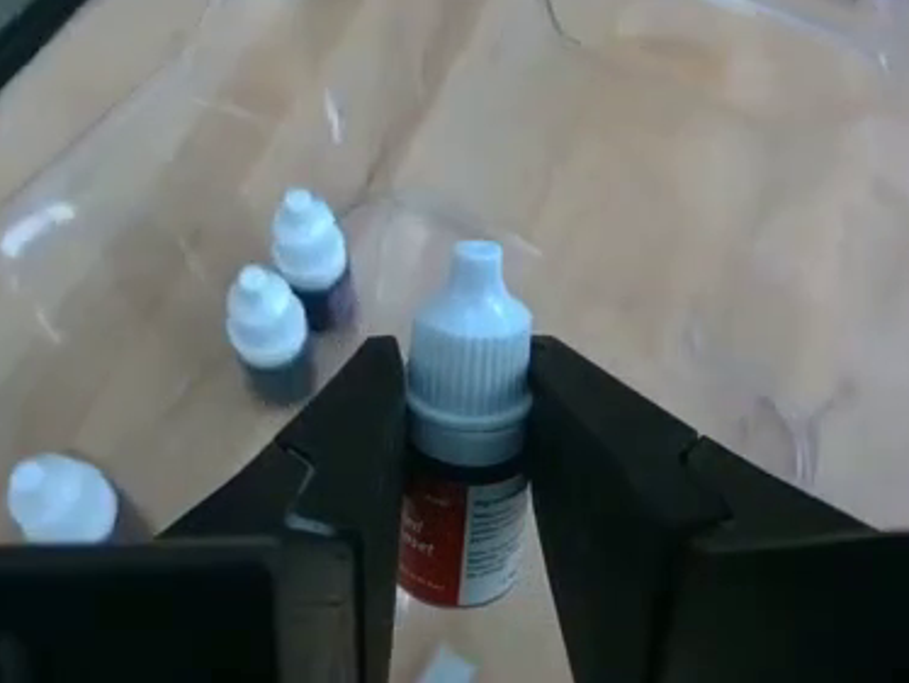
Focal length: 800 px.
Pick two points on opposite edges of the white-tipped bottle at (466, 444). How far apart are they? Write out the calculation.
Physical span ≈ 4.8 cm
Endpoints: (460, 606), (474, 242)
Span in pixels = √((474 - 460)² + (606 - 242)²) = 364 px
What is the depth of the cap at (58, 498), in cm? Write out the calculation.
Physical span ≈ 2.0 cm
Endpoints: (8, 498), (117, 498)
Span in pixels = 117 - 8 = 109 px
Distance from the camera = focal length × physical span / span in pixels = 800 × 2.0 / 109 = 14.7 cm
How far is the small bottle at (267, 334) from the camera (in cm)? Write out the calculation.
Physical span ≈ 1.7 cm
Endpoints: (237, 350), (305, 317)
Span in pixels = √((305 - 237)² + (350 - 317)²) = 76 px
Distance from the camera = focal length × physical span / span in pixels = 800 × 1.7 / 76 = 17.9 cm
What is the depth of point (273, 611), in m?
0.035
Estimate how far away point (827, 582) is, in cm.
4.5
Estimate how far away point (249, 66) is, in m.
0.280
